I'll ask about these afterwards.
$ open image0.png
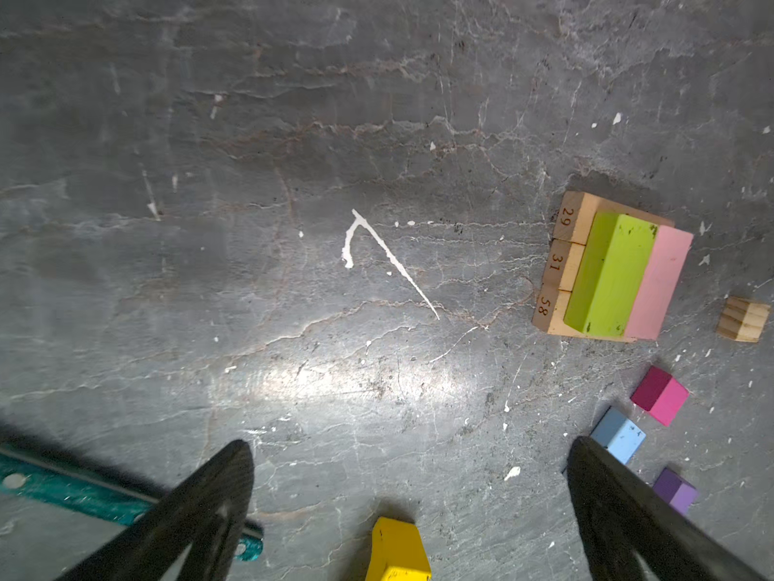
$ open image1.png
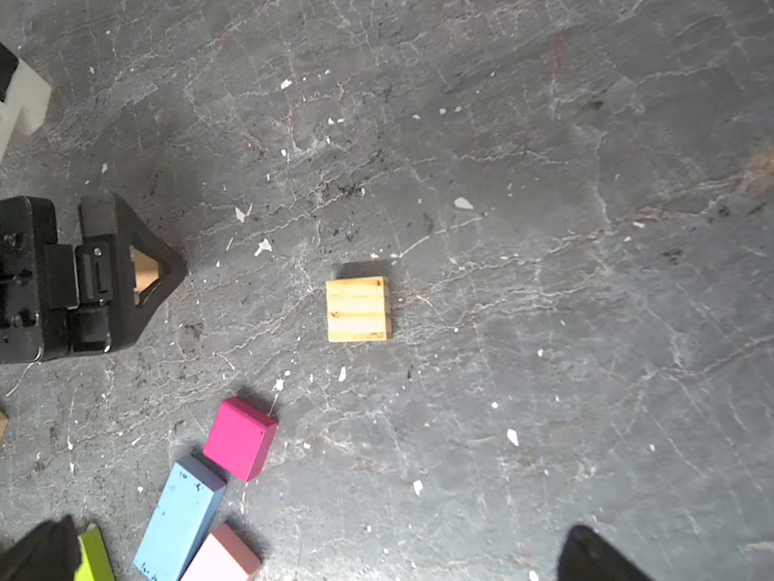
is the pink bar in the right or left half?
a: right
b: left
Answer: b: left
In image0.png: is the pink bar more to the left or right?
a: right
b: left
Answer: a: right
